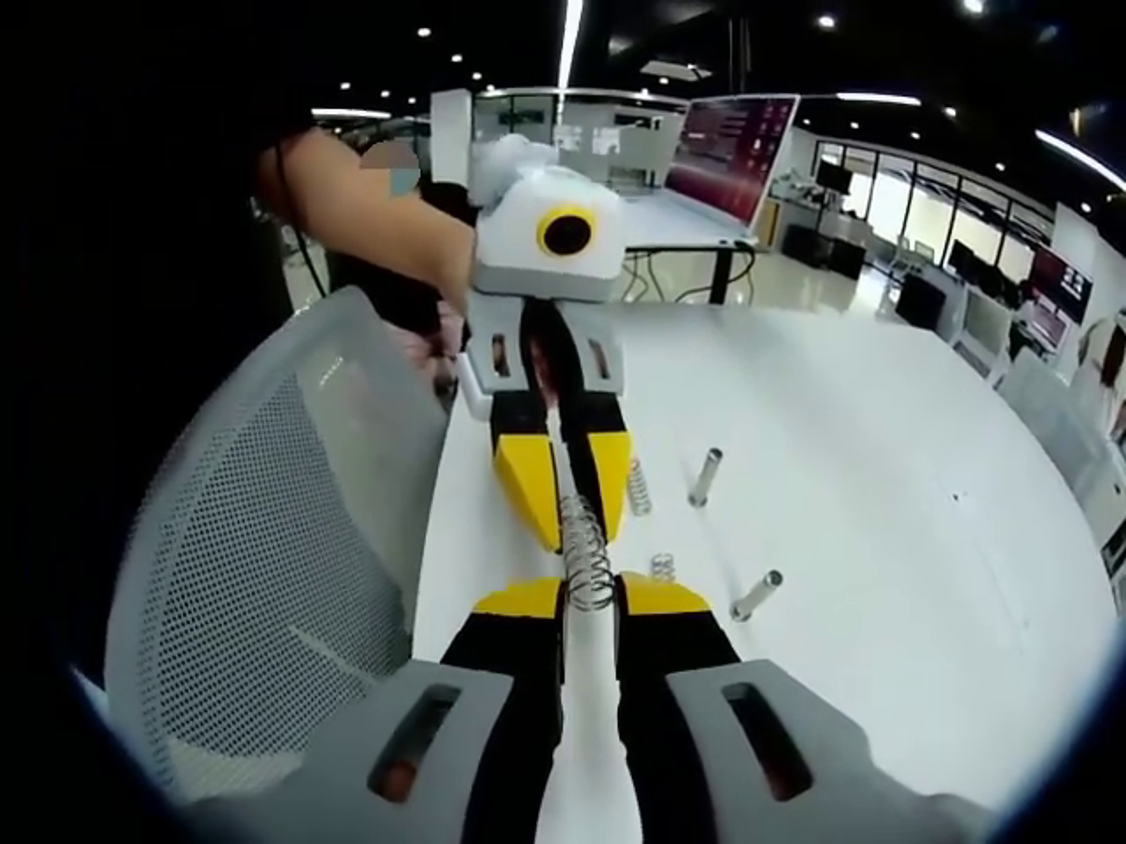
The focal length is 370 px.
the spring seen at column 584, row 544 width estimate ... 16 mm
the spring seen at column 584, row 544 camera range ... 133 mm
